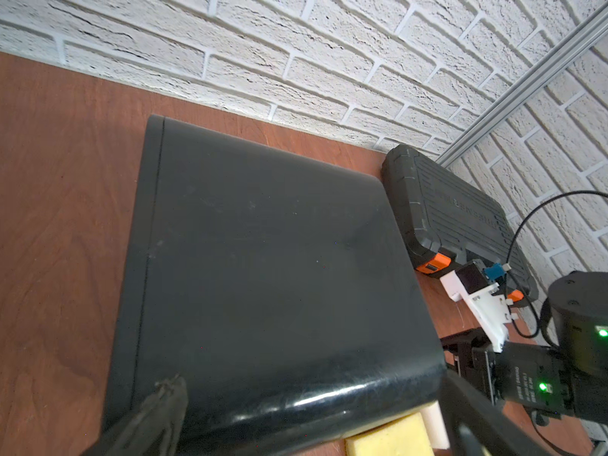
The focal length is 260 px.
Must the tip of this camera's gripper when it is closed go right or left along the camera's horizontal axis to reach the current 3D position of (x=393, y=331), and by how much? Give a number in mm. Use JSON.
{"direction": "right", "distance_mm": 54}

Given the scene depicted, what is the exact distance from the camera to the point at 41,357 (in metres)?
0.221

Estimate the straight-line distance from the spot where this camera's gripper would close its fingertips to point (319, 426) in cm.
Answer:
4.1

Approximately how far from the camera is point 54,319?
0.776 ft

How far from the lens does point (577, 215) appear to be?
551 millimetres

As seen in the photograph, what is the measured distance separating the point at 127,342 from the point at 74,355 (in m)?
0.200

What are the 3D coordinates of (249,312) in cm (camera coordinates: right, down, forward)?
(-2.6, 3.9, 12.6)

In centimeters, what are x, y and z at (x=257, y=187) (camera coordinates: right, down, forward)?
(-3.0, -2.5, 17.1)

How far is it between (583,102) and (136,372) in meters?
0.878

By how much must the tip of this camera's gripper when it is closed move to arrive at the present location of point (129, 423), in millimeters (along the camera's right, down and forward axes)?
(-52, -3, -23)

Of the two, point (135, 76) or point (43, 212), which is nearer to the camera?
point (43, 212)

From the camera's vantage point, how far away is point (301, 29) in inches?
16.74

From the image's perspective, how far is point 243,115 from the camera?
48.9 centimetres

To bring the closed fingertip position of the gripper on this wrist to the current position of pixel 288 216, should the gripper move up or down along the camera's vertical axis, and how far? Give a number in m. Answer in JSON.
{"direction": "up", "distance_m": 0.060}

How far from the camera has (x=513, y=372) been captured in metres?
0.247

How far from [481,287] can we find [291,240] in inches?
9.82

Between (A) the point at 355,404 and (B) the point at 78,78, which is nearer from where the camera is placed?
(A) the point at 355,404

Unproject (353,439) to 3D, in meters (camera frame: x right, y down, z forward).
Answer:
(0.055, 0.219, 0.275)

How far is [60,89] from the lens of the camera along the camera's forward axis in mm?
353

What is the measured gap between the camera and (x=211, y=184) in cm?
15.5

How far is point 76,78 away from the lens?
1.217 feet

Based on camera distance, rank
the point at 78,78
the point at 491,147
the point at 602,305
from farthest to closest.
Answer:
1. the point at 491,147
2. the point at 78,78
3. the point at 602,305

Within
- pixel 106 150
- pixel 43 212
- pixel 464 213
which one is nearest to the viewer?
pixel 43 212

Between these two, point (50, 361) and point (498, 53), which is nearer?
point (50, 361)

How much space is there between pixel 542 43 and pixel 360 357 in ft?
2.547

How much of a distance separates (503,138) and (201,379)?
34.32 inches

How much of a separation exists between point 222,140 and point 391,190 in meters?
0.436
